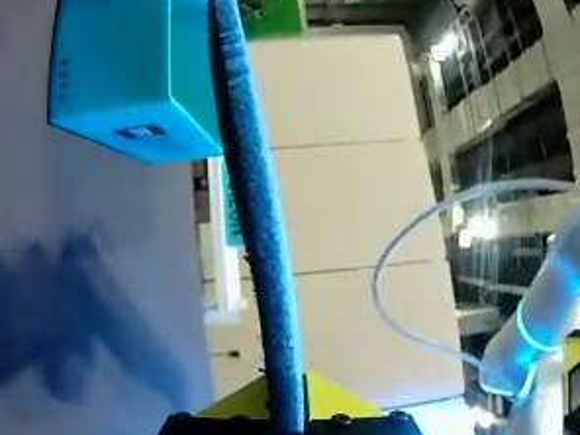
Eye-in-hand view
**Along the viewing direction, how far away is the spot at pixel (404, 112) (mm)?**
Around 2577 mm.

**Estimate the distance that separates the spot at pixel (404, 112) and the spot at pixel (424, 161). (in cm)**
Just about 35.7 cm.

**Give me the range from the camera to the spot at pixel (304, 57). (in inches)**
Its depth is about 105.2 in.

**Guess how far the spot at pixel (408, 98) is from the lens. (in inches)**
Around 102.3 in.

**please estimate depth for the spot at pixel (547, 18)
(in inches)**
The camera is 173.1 in from the spot at pixel (547, 18).

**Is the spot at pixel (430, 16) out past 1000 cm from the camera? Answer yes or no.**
no

